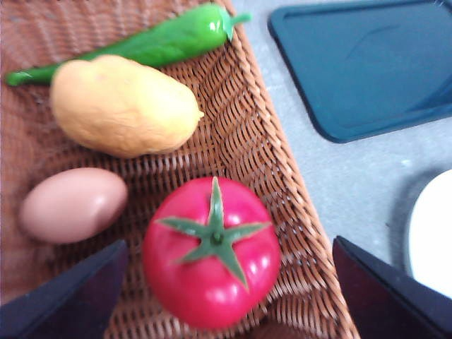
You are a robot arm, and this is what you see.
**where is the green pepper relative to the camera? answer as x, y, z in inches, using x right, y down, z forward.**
(-1.3, -3.8, 9.2)

